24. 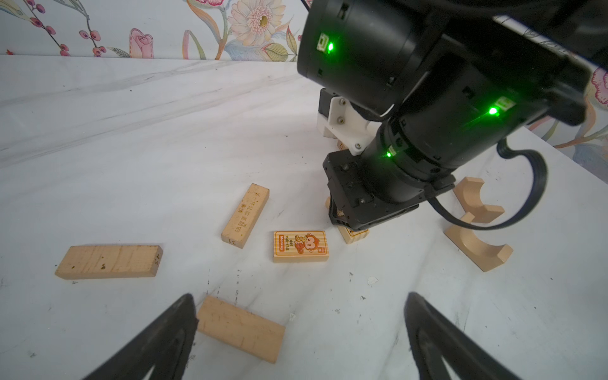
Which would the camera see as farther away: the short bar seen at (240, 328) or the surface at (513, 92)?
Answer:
The short bar seen at (240, 328).
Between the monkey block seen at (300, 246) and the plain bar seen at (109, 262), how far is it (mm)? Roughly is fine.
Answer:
179 mm.
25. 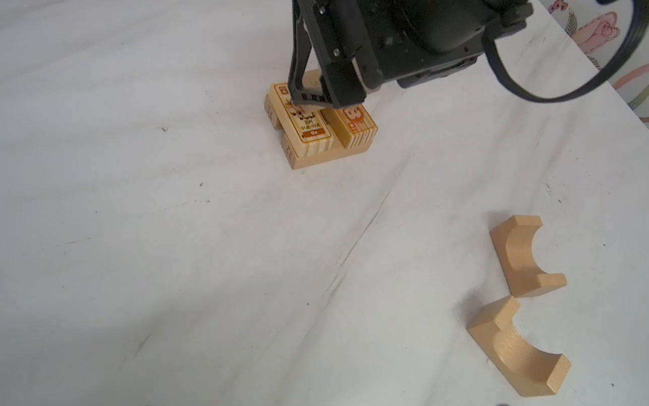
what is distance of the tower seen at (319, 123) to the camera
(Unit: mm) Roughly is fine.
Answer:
273 mm.
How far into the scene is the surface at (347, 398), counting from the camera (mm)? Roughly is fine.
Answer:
207 mm.
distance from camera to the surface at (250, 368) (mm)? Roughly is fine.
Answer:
201 mm.
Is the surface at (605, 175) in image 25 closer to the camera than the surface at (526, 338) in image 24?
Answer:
No.
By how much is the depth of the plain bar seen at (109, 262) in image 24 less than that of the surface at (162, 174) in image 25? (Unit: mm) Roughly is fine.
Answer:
52 mm.
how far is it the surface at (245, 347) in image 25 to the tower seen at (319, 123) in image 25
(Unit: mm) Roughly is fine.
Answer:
163 mm.
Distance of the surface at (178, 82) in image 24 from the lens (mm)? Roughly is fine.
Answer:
422 mm.
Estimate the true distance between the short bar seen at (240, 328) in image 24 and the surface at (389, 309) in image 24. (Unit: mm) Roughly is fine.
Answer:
149 mm.
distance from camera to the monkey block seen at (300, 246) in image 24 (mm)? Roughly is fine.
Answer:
233 mm.
